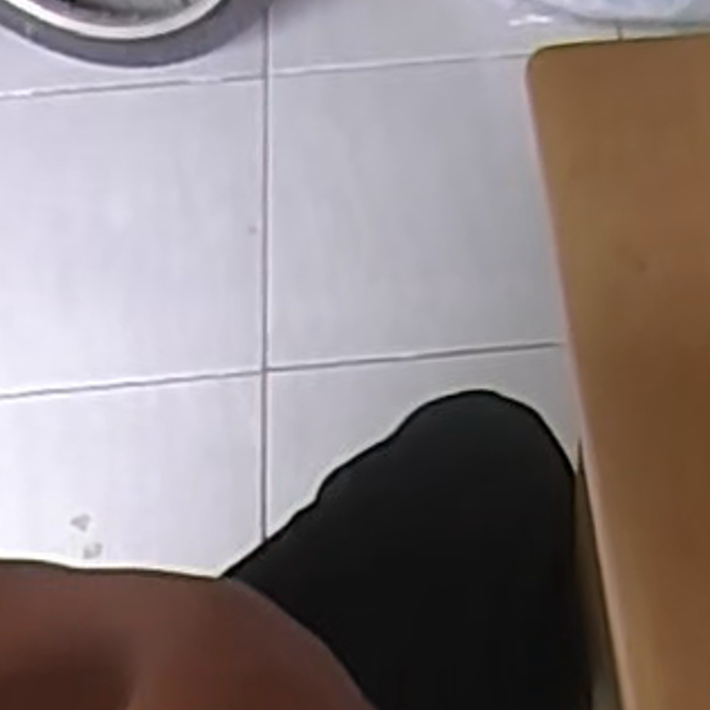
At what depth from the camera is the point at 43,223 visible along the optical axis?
1485mm

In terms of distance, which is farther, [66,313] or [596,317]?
[66,313]

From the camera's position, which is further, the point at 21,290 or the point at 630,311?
the point at 21,290

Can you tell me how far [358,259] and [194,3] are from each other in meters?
0.338

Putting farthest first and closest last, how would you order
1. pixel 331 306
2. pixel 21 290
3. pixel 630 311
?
pixel 21 290, pixel 331 306, pixel 630 311

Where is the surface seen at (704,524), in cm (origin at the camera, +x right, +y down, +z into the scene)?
(8.9, 4.3, 34.7)

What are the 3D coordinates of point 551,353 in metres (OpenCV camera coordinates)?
(0.186, -0.001, 1.298)

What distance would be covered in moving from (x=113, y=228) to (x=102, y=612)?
49.41 inches

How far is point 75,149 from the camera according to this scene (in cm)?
151.6

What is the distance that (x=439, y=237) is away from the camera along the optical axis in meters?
1.390

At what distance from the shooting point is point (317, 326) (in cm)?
134.6

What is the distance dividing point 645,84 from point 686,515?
0.159 meters

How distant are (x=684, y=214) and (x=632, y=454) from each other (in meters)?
0.082

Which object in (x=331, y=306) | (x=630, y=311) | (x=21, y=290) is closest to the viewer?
(x=630, y=311)

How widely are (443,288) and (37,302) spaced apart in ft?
1.447

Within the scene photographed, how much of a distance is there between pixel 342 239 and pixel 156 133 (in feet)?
0.844

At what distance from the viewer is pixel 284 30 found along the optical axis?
5.281 feet

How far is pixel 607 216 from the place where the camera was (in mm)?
410

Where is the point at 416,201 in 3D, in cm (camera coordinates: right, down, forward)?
(6.4, -15.9, 141.9)

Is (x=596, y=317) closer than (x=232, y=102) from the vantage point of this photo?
Yes

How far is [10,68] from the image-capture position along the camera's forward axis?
5.233 feet

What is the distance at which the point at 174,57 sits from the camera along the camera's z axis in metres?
1.521

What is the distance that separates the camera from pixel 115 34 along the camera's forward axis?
1539mm
